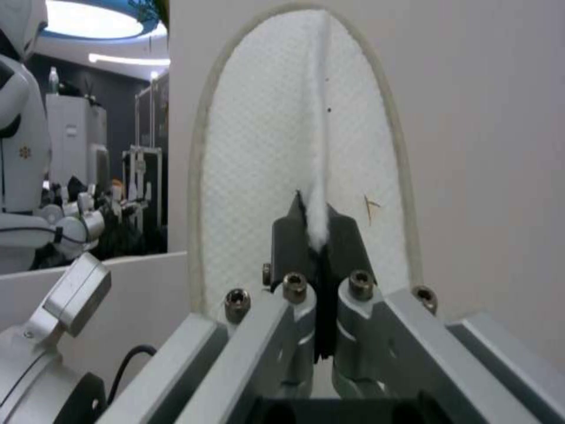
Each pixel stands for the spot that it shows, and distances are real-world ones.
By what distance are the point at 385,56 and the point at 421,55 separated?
0.316 ft

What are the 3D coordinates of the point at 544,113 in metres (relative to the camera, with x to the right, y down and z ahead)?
(0.477, -0.139, 0.520)

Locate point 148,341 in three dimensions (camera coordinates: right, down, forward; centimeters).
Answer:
(-36.0, 25.3, 76.6)

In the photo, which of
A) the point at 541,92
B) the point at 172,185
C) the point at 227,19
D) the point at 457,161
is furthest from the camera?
the point at 172,185

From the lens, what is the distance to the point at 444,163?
2.131ft

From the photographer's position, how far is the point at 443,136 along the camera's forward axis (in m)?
0.651

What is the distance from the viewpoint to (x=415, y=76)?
69.7 cm

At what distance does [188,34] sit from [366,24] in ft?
3.758

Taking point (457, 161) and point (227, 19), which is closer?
point (457, 161)

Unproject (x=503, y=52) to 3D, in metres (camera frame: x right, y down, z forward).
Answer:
(0.438, -0.243, 0.565)

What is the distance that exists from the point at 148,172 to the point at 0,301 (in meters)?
1.737

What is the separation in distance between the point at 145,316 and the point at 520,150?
89.9cm

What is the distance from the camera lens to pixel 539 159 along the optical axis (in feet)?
1.723

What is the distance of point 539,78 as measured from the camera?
524 mm

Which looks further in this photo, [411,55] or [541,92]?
[411,55]

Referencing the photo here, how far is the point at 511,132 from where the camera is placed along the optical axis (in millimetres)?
556

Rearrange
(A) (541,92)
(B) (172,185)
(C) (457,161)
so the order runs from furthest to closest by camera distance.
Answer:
(B) (172,185), (C) (457,161), (A) (541,92)

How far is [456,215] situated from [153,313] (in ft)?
2.541

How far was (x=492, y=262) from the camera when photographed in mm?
582

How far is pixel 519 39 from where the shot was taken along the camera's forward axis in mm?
546

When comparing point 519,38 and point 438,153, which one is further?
point 438,153

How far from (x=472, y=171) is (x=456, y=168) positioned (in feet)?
0.105

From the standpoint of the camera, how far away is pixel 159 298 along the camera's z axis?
784 mm
